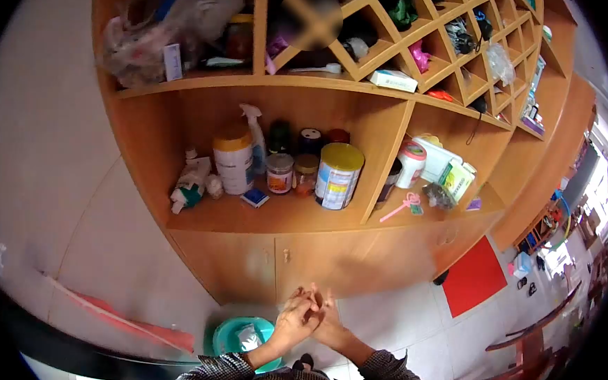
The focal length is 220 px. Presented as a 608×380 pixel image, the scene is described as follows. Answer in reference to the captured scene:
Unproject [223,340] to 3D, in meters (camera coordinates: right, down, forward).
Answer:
(-0.414, 0.811, 0.879)

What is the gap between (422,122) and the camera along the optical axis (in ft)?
2.57

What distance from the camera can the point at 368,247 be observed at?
2.565 ft

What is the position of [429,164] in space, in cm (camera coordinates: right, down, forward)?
(54.8, -10.2, 82.2)

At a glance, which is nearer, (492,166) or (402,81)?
(402,81)

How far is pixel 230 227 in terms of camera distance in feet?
2.41

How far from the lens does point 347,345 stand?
0.35 meters

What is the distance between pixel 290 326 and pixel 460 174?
80.7 cm

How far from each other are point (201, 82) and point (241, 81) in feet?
0.25

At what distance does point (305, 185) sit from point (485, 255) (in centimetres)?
289.7

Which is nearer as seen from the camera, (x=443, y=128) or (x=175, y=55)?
(x=175, y=55)

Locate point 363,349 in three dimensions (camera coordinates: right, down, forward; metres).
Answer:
(0.127, 0.336, 0.346)

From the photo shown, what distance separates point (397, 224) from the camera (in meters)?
0.75

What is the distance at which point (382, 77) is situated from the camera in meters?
0.34

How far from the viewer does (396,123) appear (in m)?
0.45

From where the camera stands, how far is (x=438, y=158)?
0.79m

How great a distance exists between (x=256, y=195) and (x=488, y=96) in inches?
31.61

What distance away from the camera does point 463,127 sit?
2.204ft

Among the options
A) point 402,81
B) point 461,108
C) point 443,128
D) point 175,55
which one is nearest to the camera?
point 175,55

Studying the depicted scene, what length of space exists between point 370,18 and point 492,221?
140.9cm

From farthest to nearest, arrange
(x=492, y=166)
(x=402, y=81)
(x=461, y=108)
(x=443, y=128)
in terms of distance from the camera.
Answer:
1. (x=443, y=128)
2. (x=492, y=166)
3. (x=461, y=108)
4. (x=402, y=81)

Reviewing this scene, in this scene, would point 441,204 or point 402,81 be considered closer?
point 402,81

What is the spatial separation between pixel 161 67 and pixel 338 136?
2.004 feet
